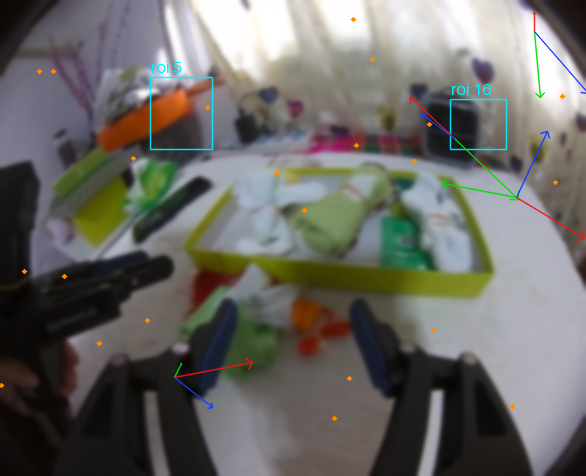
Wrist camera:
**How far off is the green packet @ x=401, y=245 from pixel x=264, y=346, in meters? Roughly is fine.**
0.14m

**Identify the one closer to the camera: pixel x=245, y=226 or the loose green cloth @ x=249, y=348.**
The loose green cloth @ x=249, y=348

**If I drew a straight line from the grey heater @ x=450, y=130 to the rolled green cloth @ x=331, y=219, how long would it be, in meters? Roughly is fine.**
0.31m

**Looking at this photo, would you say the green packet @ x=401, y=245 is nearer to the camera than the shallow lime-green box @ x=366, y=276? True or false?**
False

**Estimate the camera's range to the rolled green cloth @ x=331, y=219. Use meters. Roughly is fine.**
0.18m

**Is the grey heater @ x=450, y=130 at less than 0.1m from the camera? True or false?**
False

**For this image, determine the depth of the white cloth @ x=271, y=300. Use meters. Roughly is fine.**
0.15m

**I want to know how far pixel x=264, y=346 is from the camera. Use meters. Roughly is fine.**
0.14m

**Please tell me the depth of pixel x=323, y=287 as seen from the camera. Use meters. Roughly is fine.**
0.18m

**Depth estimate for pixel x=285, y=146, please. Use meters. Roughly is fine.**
0.45m

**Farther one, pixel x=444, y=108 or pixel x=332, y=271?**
Pixel x=444, y=108

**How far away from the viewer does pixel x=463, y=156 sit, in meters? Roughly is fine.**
0.28m

